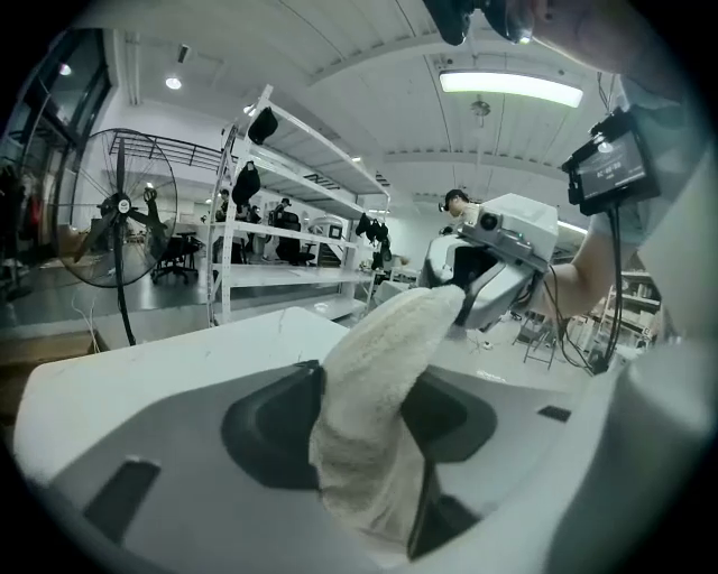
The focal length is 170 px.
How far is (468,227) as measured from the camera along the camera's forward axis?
164mm

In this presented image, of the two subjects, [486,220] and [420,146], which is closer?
[486,220]

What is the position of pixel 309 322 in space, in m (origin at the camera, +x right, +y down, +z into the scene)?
(-0.140, 0.114, 0.469)

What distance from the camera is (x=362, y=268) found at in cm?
273.4

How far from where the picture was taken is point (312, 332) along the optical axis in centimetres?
41.8

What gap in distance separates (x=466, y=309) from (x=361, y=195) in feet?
9.287

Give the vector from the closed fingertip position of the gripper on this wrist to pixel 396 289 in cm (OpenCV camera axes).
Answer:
(40.0, 2.0, 165.7)

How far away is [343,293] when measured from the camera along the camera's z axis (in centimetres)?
288.8

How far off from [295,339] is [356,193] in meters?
2.626

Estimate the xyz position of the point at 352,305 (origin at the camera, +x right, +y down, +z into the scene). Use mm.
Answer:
(-78, 341, 2522)

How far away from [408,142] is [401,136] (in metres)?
0.202

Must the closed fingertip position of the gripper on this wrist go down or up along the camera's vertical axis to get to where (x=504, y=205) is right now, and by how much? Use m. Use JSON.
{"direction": "up", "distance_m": 0.141}

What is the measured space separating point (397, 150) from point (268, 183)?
249.0 centimetres

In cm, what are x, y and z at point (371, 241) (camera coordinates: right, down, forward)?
(18.0, -53.7, 215.6)

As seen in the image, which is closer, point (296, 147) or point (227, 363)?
point (227, 363)

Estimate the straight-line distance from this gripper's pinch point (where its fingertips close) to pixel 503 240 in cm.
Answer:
16.8

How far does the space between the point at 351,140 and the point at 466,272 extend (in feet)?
9.658

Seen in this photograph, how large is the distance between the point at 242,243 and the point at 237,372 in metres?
2.452

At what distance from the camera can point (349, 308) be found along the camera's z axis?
2.351 m

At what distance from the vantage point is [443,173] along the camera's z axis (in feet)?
9.347

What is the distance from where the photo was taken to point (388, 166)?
2.888 meters

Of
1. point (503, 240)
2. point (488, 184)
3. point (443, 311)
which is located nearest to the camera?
point (443, 311)

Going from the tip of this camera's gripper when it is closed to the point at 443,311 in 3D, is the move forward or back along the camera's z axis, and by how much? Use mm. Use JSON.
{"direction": "back", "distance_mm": 24}

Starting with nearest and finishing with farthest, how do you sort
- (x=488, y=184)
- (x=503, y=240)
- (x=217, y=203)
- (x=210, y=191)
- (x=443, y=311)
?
(x=443, y=311)
(x=503, y=240)
(x=217, y=203)
(x=488, y=184)
(x=210, y=191)

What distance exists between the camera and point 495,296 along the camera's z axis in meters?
0.096

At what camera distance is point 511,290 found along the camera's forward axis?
0.102m

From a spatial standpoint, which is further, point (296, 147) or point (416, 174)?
point (416, 174)
